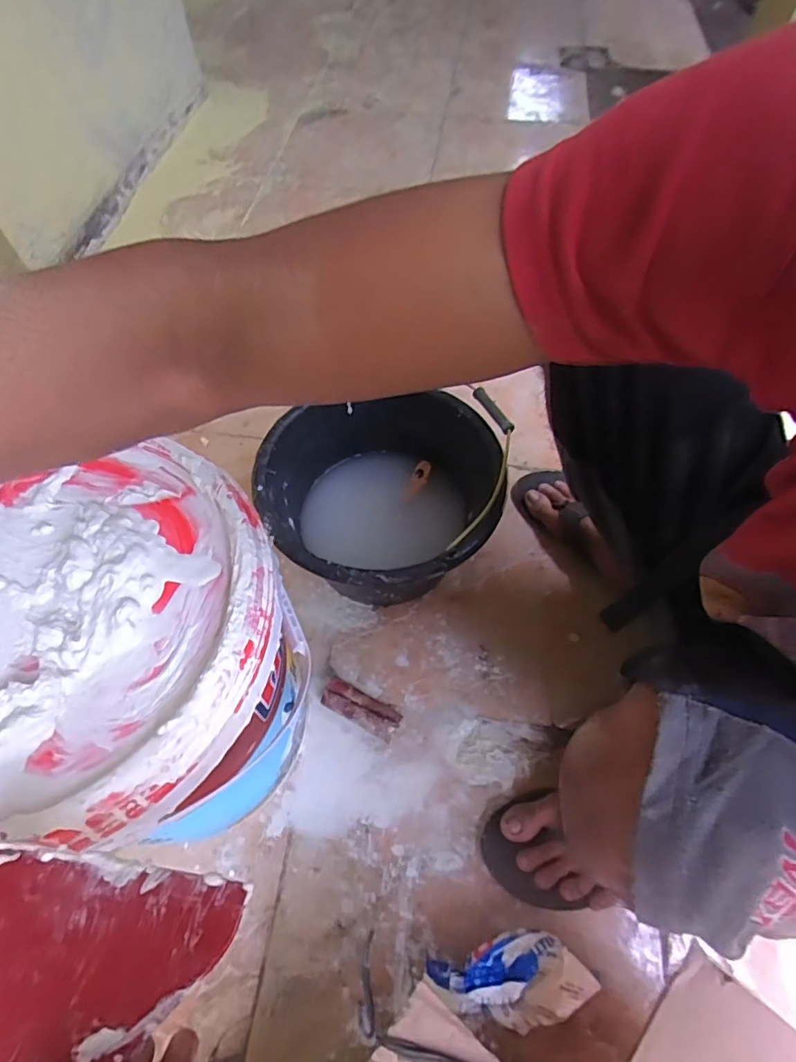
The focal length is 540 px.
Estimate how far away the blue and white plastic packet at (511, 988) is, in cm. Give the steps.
Edges: (450, 1010), (583, 964)
Real span: about 13.4 cm
Span in the image = sqrt((583 - 450)^2 + (1010 - 964)^2) = 141 px
Depth = focal length * real span / span in the image = 540 * 13.4 / 141 = 51.3 cm
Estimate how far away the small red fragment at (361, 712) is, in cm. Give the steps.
Edges: (324, 687), (397, 728)
Real span: about 10.1 cm
Span in the image = sqrt((397 - 324)^2 + (728 - 687)^2) = 84 px
Depth = focal length * real span / span in the image = 540 * 10.1 / 84 = 64.9 cm
